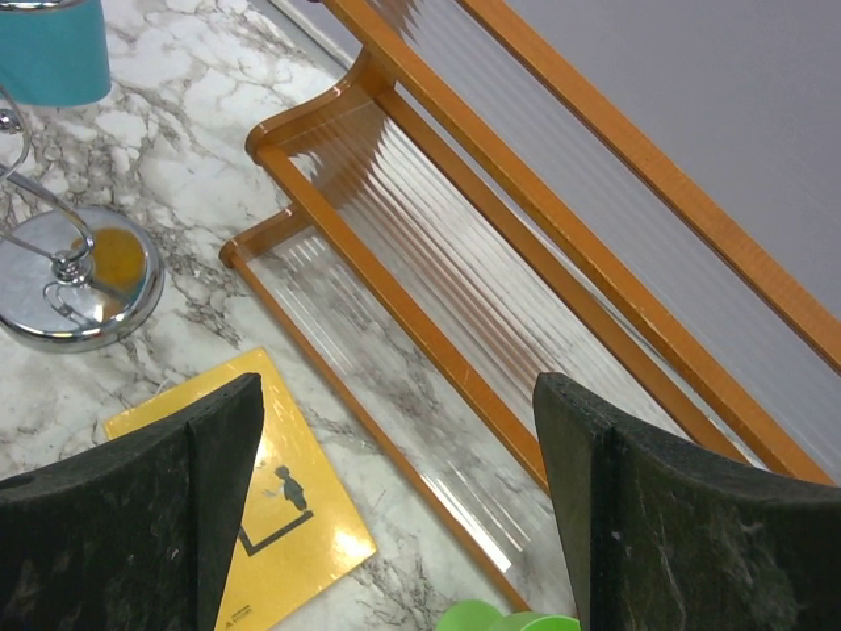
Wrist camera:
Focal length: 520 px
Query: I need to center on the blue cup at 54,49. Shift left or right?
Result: Left.
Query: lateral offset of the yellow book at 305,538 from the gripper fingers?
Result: Left 9.2cm.
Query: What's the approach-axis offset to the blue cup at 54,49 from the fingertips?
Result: Roughly 23.8cm.
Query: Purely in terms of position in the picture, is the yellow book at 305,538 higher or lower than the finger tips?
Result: Lower.
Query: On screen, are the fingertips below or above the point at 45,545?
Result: Above.
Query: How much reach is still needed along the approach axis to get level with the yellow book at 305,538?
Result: Roughly 5.4cm.
